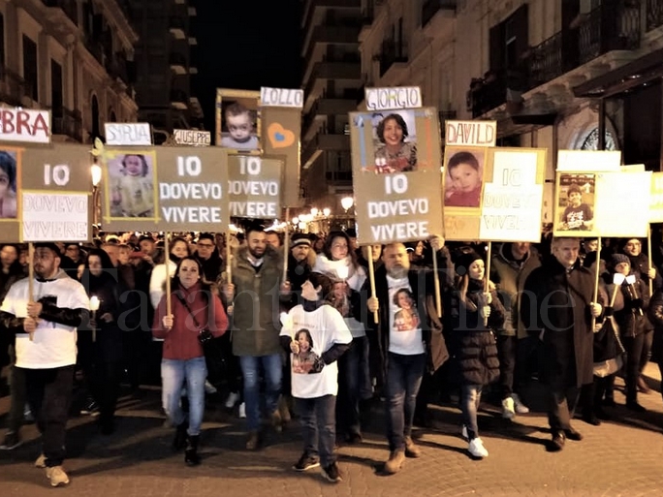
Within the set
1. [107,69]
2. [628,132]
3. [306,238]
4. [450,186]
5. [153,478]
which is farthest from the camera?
[107,69]

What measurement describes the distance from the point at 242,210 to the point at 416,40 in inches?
971

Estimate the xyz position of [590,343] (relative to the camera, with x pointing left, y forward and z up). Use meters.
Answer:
(-2.57, 6.70, -0.94)

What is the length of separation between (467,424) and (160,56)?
58029mm

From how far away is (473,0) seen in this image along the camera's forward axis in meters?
22.1

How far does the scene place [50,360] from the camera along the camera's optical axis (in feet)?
18.2

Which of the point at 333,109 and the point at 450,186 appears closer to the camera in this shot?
the point at 450,186

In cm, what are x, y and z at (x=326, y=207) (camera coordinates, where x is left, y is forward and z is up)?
(42, 5178, 315)

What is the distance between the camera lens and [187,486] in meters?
5.49

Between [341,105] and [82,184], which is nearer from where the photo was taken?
[82,184]

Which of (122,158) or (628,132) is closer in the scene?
(122,158)

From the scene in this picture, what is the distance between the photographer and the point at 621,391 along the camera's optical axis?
847 cm

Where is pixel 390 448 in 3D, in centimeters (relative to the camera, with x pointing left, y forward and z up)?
(-52, 596, -177)

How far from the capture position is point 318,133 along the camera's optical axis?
5324 centimetres

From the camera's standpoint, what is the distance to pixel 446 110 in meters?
25.3

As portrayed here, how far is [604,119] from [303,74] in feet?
199

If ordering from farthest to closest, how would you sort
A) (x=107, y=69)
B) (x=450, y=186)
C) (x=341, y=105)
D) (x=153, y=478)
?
(x=341, y=105) > (x=107, y=69) > (x=450, y=186) > (x=153, y=478)

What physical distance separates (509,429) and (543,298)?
1.43 m

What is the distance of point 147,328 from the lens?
27.7 feet

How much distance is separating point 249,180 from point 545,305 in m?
3.28

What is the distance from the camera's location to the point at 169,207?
638 centimetres

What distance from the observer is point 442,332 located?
6.36 metres

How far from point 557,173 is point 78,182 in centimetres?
483
